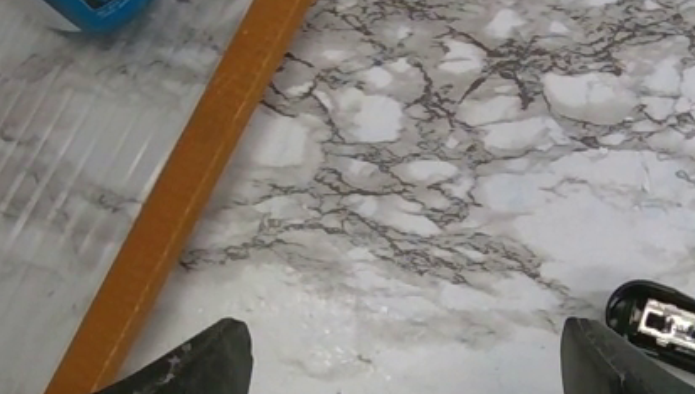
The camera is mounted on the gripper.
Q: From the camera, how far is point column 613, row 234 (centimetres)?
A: Depth: 28.8 cm.
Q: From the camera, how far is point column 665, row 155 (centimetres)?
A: Depth: 29.1 cm.
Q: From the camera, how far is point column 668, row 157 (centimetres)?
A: Depth: 29.1 cm.
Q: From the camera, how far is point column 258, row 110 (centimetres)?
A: Depth: 32.0 cm.
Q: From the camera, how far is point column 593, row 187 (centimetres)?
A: Depth: 29.3 cm.
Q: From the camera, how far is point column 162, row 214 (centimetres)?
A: Depth: 29.2 cm.
